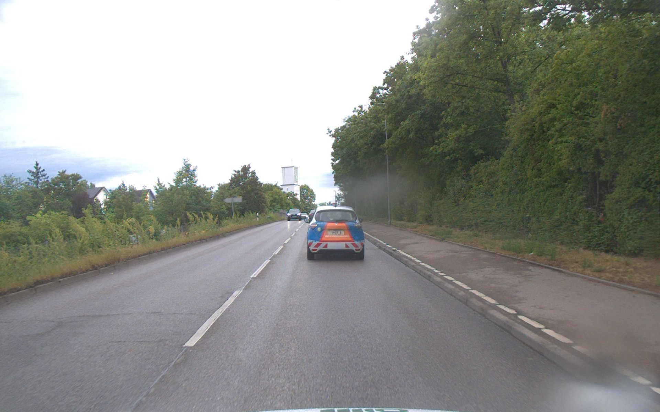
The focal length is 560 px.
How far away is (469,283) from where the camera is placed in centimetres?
1015

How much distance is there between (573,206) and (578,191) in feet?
1.35

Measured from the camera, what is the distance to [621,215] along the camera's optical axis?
488 inches

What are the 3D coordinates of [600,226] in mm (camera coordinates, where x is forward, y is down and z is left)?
(13108, 547, -6268)

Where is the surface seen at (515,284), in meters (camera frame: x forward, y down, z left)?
(9.78, 1.37, -3.17)

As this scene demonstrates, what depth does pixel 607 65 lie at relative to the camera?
13.8 metres

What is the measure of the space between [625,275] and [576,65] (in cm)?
772

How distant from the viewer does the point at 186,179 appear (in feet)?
181

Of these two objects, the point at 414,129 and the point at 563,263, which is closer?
the point at 563,263

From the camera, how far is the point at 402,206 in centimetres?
4249

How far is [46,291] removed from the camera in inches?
416

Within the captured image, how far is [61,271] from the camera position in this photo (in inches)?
456

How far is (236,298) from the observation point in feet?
30.6

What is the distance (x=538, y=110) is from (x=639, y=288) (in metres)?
7.90

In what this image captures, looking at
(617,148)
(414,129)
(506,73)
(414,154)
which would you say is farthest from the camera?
(414,154)

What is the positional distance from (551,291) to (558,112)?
7042 millimetres

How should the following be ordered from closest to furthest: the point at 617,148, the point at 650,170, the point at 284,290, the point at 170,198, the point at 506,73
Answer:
the point at 284,290
the point at 650,170
the point at 617,148
the point at 506,73
the point at 170,198

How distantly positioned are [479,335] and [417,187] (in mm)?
32417

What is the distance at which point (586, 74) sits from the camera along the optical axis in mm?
14851

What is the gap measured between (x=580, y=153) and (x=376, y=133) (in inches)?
1408

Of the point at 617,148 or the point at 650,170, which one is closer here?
the point at 650,170

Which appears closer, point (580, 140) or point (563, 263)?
point (563, 263)

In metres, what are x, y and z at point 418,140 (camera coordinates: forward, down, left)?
(34.23, -3.68, -5.11)
